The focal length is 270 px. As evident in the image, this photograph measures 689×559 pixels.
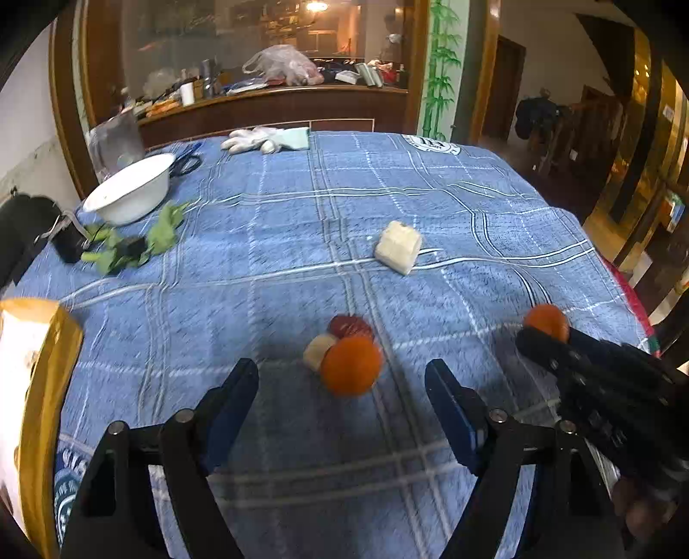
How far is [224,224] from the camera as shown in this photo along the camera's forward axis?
24.9 cm

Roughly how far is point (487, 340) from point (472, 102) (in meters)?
0.945

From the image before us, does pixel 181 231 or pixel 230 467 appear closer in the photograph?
pixel 230 467

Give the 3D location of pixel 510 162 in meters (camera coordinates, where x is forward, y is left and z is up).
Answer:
(2.502, -2.068, 1.581)

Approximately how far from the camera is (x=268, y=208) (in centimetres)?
27.2

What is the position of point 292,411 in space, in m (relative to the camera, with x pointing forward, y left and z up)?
(0.138, 0.028, -0.069)

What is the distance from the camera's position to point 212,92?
65.1 centimetres

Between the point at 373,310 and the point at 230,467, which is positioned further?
the point at 373,310

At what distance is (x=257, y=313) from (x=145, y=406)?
106 mm

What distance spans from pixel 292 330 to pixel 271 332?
0.014 meters

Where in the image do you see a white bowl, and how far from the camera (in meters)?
(129,196), 0.226 meters

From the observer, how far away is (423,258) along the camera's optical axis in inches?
8.84

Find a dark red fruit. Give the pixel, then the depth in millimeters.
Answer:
(351, 326), 165 millimeters

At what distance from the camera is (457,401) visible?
8.0cm

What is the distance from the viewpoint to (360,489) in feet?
0.359

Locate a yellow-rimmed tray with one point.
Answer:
[48, 387]

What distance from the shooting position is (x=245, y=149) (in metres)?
0.397

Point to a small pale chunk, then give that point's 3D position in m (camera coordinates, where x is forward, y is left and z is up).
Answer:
(318, 351), at (0.150, 0.014, -0.035)

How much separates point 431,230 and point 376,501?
0.773ft

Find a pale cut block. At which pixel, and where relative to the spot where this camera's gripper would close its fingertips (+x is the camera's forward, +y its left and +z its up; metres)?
(398, 246), offset (0.067, -0.044, 0.068)

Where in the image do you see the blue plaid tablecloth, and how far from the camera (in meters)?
(280, 241), 0.232 meters

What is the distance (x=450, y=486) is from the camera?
0.351 feet

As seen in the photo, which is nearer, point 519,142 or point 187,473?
point 187,473
